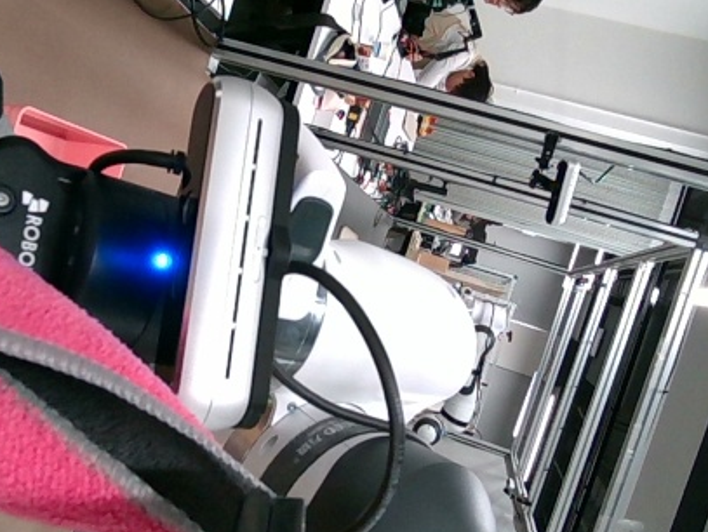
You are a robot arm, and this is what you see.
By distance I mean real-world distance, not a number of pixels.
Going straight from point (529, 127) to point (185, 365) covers 1.021 m.
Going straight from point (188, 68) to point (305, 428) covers 0.991 m.
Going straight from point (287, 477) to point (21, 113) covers 0.619 m.
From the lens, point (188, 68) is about 1.201 m away.
